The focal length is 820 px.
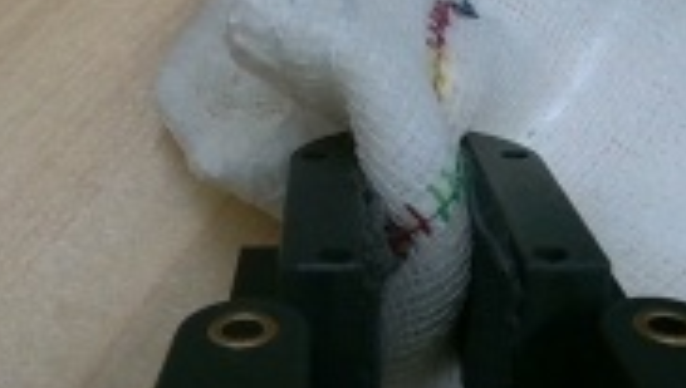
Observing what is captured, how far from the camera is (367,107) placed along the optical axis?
0.275 ft

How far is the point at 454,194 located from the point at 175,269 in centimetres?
4.3

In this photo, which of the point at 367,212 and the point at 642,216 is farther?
the point at 642,216

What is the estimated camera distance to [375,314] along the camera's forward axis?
3.07 inches

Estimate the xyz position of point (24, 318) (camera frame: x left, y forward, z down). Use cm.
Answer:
(4.1, 10.5, 1.6)

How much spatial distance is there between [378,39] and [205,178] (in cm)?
3.5

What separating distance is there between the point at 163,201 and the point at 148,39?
0.027 m

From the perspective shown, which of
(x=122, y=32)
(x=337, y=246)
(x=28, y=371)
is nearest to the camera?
(x=337, y=246)

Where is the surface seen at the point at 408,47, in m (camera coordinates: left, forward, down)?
(-0.007, 0.089, -0.016)

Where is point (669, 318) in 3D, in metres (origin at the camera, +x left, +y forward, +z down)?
(-0.028, 0.070, 0.011)

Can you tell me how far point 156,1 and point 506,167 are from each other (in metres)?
0.066

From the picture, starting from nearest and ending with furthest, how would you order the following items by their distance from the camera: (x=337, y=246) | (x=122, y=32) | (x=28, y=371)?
1. (x=337, y=246)
2. (x=28, y=371)
3. (x=122, y=32)

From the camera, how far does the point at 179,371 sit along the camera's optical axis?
0.216 ft

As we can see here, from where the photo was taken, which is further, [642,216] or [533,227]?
[642,216]

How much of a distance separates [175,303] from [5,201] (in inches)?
1.07

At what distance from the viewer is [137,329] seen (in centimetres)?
10.6

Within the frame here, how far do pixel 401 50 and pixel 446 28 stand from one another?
0.014m

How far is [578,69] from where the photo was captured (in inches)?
4.38

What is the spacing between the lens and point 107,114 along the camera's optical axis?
0.389 ft

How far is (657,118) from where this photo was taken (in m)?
0.111

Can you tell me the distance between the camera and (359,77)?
3.30 inches

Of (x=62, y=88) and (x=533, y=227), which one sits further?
(x=62, y=88)

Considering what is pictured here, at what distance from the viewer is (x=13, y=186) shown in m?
0.112
